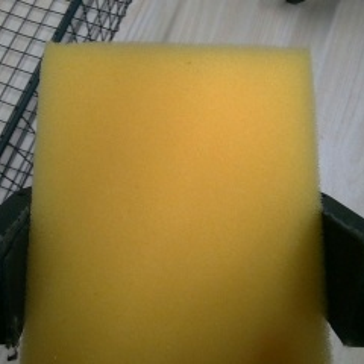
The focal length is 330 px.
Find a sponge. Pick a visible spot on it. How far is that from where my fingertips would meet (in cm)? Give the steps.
Where the fingertips would meet: at (166, 200), depth ≈ 11.2 cm
Sponge: at (172, 205), depth ≈ 7.2 cm
Forward = object depth - fingertip depth = 7.2 - 11.2 = -4.0 cm
Right of the fingertips ≈ -0.3 cm
Down from the fingertips ≈ -0.1 cm
Total distance = √(forward² + right² + down²) = √((-4.0)² + (-0.3)² + (-0.1)²) = 4.0 cm
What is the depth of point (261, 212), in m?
0.07
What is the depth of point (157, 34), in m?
0.24
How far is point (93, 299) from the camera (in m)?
0.07
